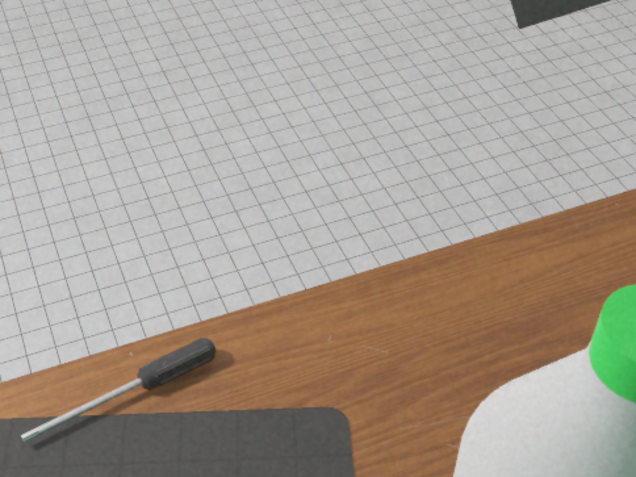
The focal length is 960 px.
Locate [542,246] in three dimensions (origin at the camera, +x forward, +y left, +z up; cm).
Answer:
(71.6, -16.5, -0.6)

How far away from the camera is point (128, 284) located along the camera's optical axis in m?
1.508

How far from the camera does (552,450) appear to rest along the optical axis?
11.23 inches

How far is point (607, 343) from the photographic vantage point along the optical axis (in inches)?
10.26

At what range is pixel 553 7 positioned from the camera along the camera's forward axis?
1.486 feet

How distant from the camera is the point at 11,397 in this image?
2.011ft

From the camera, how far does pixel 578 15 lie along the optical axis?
2.063m

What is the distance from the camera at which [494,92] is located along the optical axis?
186.9 cm

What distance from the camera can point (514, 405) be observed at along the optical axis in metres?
0.307

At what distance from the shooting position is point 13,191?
65.03 inches

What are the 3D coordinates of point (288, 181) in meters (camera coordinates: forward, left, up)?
(1.681, 0.052, 0.099)

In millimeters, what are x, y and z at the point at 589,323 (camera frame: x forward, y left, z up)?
(665, -185, -58)
